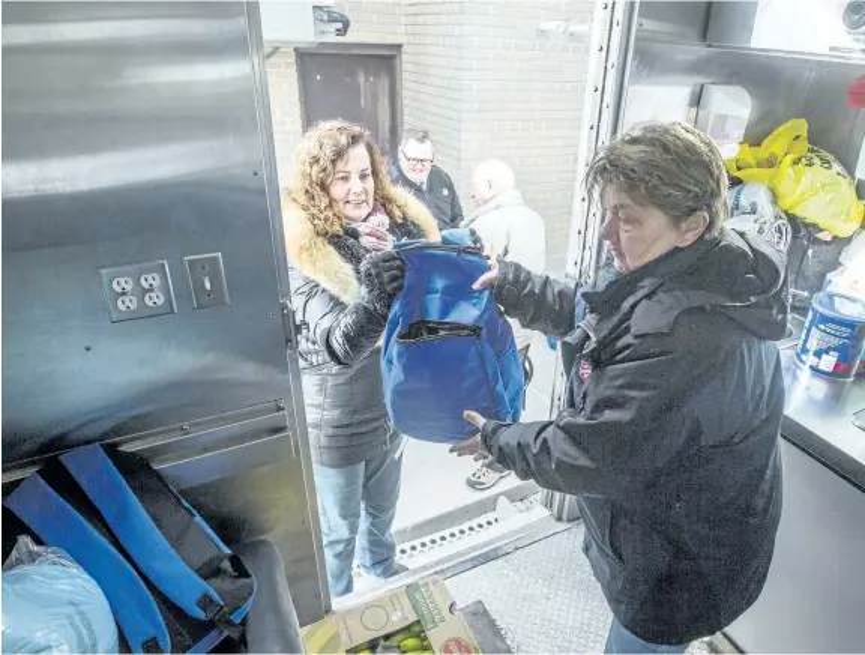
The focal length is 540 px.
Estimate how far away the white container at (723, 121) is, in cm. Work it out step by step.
Endpoints: (724, 85), (724, 159)
Physical size ~ 23.9 cm
Apparent size = 159 - 85 = 74 px
Distance from the camera = focal length * physical size / apparent size = 540 * 23.9 / 74 = 174.4 cm
